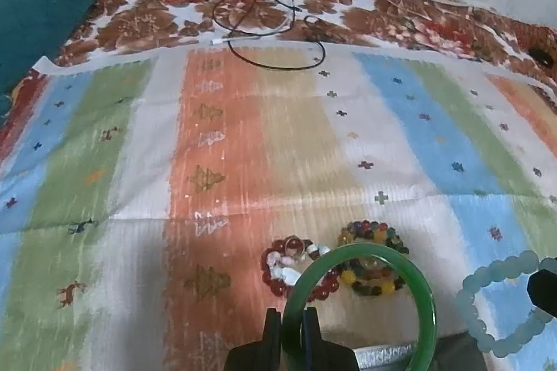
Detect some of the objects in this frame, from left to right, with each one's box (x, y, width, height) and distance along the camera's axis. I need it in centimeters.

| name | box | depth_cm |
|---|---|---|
| multicolored bead bracelet | [261, 235, 79, 67] | 32.0 |
| multicolored bead bracelet | [338, 220, 71, 77] | 32.2 |

